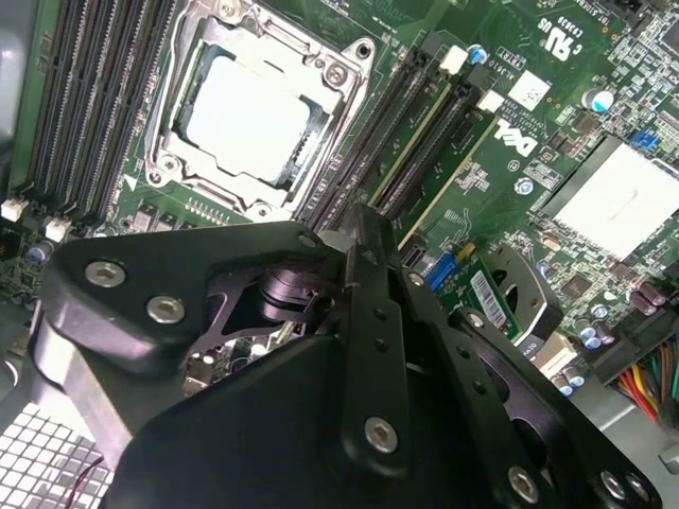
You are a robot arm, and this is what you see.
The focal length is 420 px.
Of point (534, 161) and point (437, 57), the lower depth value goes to point (437, 57).
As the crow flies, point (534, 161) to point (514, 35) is 54mm.
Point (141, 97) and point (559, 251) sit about 207mm from each other.
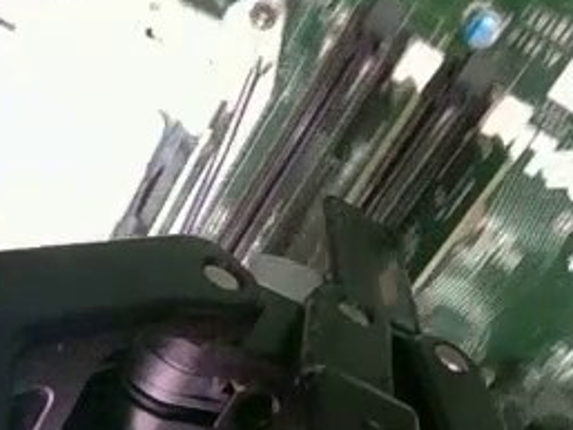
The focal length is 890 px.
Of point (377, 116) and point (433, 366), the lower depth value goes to point (433, 366).
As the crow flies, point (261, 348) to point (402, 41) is 76mm.
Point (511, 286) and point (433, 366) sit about 85mm from each other.
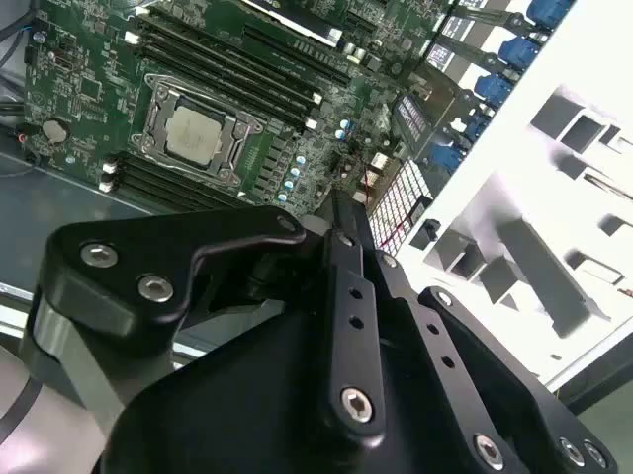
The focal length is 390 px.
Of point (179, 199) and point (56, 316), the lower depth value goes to point (56, 316).
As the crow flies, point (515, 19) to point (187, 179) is 283mm.
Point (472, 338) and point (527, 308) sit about 403mm from each other.
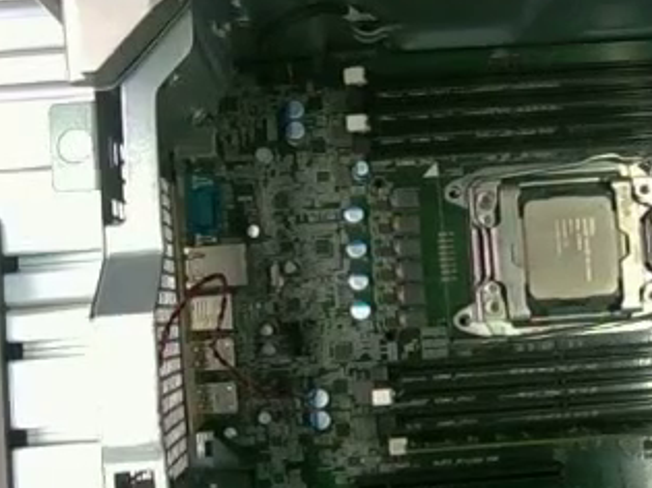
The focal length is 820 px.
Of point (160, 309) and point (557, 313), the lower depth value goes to point (160, 309).
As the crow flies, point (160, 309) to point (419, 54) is 200mm.
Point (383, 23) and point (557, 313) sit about 142mm from each other.
